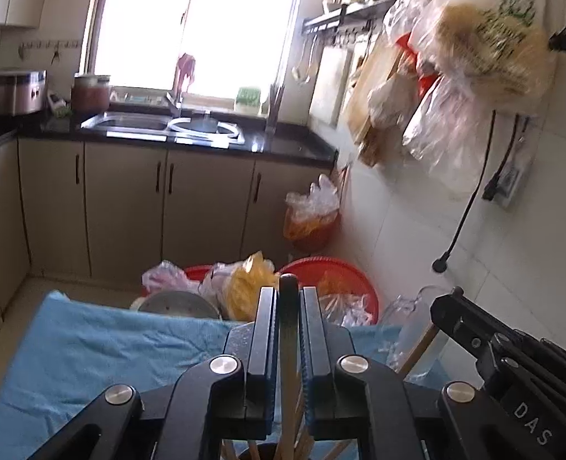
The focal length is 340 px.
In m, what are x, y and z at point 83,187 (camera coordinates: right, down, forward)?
(-0.865, -0.172, 1.293)

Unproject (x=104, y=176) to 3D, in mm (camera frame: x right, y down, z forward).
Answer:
(-755, -214, 1294)

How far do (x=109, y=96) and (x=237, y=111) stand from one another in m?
0.728

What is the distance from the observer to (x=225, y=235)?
1.518 meters

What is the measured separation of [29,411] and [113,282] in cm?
134.0

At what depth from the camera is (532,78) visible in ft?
1.321

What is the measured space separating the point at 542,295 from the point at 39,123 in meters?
1.856

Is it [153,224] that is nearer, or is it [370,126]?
[370,126]

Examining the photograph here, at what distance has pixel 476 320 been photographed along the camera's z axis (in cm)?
14.8

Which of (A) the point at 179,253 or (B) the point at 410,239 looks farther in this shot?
(A) the point at 179,253

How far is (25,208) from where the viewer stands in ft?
4.184

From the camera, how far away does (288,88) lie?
1.724 meters

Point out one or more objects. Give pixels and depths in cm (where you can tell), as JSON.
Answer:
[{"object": "wooden chopstick", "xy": [289, 400]}, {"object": "blue cloth", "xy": [86, 356], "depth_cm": 41.7}]

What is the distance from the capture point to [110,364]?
41.9 centimetres

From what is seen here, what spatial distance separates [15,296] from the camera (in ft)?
4.188

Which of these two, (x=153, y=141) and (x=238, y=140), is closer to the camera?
(x=153, y=141)

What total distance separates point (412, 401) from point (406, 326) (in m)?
0.482

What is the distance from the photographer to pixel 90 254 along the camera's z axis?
144.6 cm
